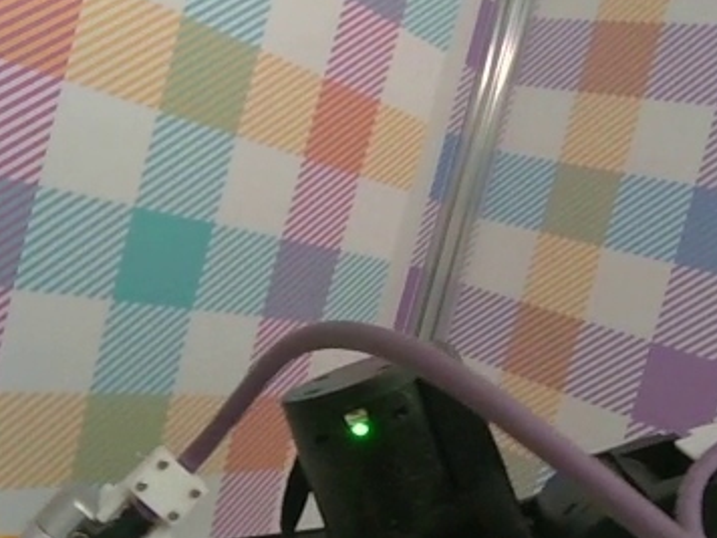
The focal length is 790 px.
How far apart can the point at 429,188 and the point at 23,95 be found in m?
0.510

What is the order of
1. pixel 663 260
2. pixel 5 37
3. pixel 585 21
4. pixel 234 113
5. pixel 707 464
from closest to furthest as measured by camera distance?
pixel 707 464 → pixel 5 37 → pixel 234 113 → pixel 663 260 → pixel 585 21

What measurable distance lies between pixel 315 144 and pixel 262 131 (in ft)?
0.233

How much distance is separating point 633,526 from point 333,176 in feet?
2.279

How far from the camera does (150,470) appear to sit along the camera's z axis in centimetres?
25.2

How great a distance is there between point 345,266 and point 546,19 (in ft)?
1.326

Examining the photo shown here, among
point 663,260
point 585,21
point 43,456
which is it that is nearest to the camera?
point 43,456

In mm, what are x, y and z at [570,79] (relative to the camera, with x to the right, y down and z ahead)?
(261, -232, 951)

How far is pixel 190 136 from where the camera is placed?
29.74 inches

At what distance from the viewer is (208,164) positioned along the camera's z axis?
0.776m

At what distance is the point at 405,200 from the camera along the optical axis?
38.70 inches

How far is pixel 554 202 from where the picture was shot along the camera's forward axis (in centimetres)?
94.8

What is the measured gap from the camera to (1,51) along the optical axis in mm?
628

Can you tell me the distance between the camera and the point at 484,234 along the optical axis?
3.322 ft

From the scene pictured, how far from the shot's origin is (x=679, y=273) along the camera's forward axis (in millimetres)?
831

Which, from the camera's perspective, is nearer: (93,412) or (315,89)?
(93,412)

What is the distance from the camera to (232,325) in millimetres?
838

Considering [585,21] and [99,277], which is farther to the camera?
[585,21]

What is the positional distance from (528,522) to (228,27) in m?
0.595

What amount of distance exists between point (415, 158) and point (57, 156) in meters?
0.442

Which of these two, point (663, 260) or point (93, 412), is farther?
point (663, 260)

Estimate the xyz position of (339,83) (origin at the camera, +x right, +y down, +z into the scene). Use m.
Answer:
(-0.019, -0.201, 0.866)

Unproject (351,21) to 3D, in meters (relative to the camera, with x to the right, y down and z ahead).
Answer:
(-0.006, -0.267, 0.858)
